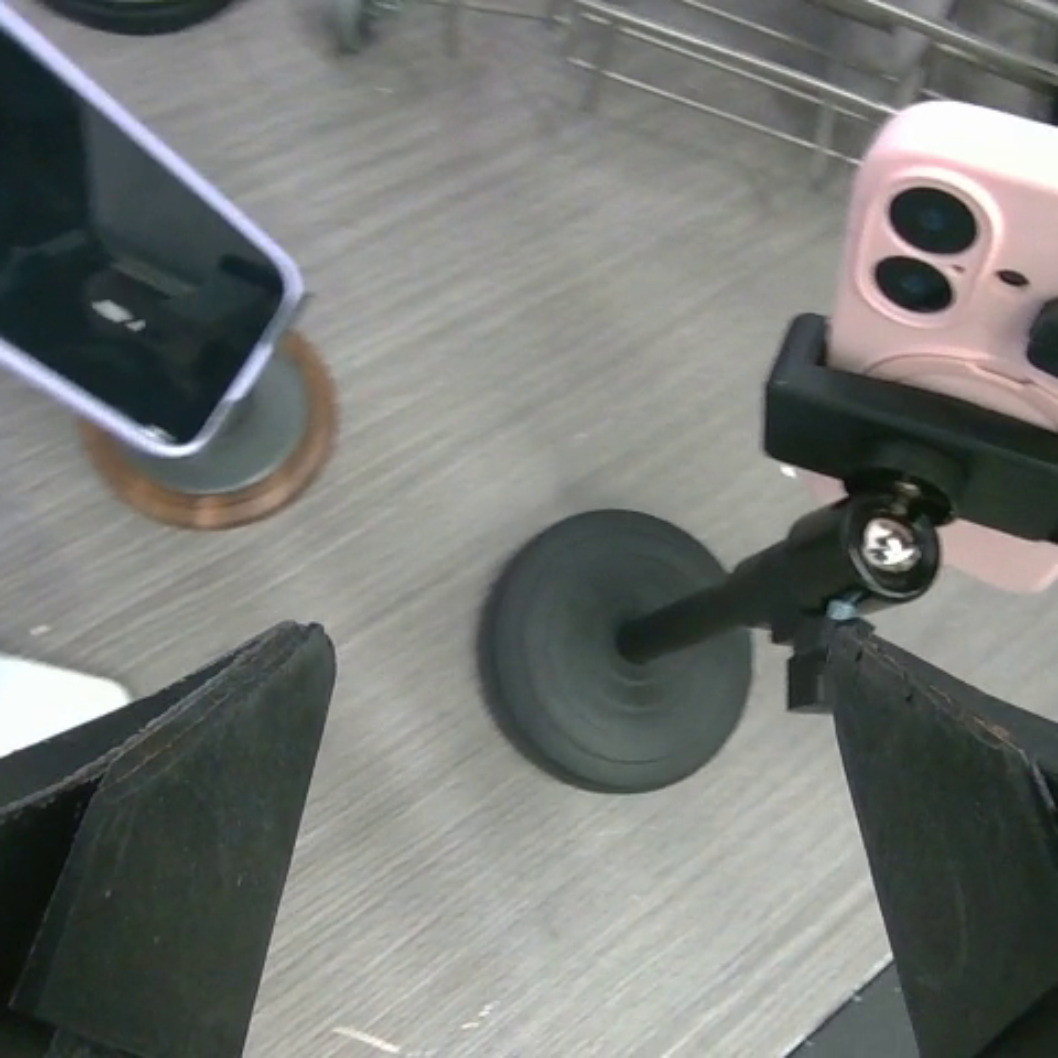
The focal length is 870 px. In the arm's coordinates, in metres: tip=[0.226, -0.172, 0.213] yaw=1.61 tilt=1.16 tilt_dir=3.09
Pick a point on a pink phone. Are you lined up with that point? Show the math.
Pink phone: pixel (988, 214)
Where the gripper would land, going straight down: (477, 718)
Error right in the image ~ 0.061 m
Error up in the image ~ 0.065 m
Image right, in the arm's axes = (cos(yaw), sin(yaw)) = (cos(1.61), sin(1.61)) = (-0.039, 0.999)
Image up, in the arm's axes = (-sin(yaw), cos(yaw)) = (-0.999, -0.039)
Move = error right * image right + error up * image up = 0.061 * (-0.039, 0.999) + 0.065 * (-0.999, -0.039) = (-0.067, 0.058) m
Goal = tip + move = (0.226, -0.172) + (-0.067, 0.058) = (0.159, -0.114) m
Length of the move = sqrt((-0.067)**2 + 0.058**2) = 0.089 m
Lined up (within 0.02 m)? 0.089 >= 0.02, so no
